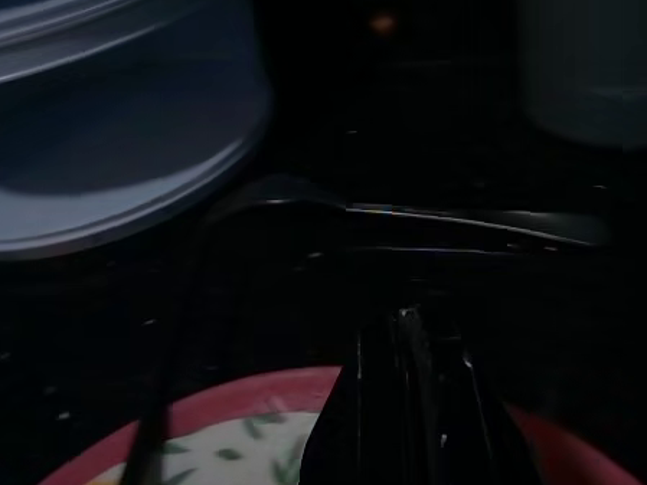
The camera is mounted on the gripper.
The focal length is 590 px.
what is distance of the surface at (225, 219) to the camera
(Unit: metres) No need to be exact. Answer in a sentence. Measured from the camera, the surface at (225, 219) is 0.31 metres away.
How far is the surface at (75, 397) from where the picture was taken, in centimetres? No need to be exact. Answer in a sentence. The surface at (75, 397) appears at a camera distance of 24 centimetres.
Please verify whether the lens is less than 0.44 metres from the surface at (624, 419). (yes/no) Yes
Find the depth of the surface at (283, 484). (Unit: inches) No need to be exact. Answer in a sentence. Seen from the camera, the surface at (283, 484) lies at a depth of 7 inches.
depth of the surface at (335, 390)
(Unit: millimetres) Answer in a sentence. Along the camera's viewing axis, the surface at (335, 390) is 87 millimetres out.
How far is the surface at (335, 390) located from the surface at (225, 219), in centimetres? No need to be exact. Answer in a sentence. The 3D distance between the surface at (335, 390) and the surface at (225, 219) comes to 23 centimetres.
